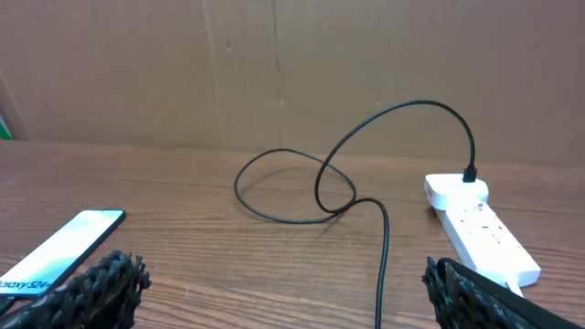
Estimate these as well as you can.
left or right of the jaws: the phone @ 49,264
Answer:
Left.
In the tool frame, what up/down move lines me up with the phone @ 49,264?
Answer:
187 mm down.
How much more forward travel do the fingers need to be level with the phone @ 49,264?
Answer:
197 mm.
